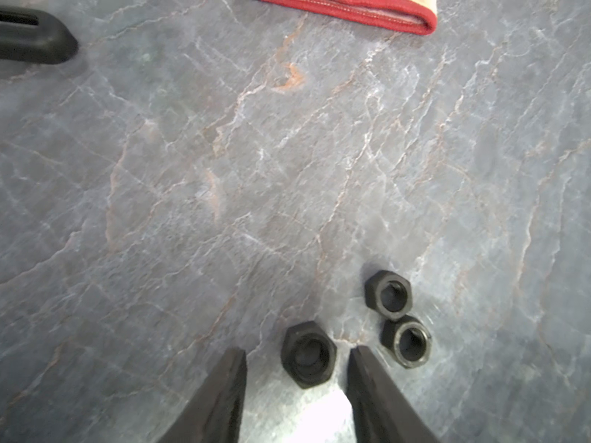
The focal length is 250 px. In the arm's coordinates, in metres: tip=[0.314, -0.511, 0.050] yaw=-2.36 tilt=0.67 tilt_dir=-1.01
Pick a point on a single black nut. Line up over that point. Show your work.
Single black nut: pixel (308, 354)
Spot straight below the gripper: (285, 341)
Gap right in the image ≈ 0.012 m
Gap up in the image ≈ -0.008 m
Image right, in the arm's axes = (cos(yaw), sin(yaw)) = (cos(-2.36), sin(-2.36)) = (-0.710, -0.704)
Image up, in the arm's axes = (-sin(yaw), cos(yaw)) = (0.704, -0.710)
Move = gap right × image right + gap up × image up = 0.012 × (-0.710, -0.704) + (-0.008) × (0.704, -0.710) = (-0.014, -0.003) m
Goal = tip + move = (0.314, -0.511) + (-0.014, -0.003) = (0.300, -0.514) m
Length of the move = √((-0.014)² + (-0.003)²) = 0.014 m
Lined up before moving (within 0.02 m)? 0.014 < 0.02, so yes
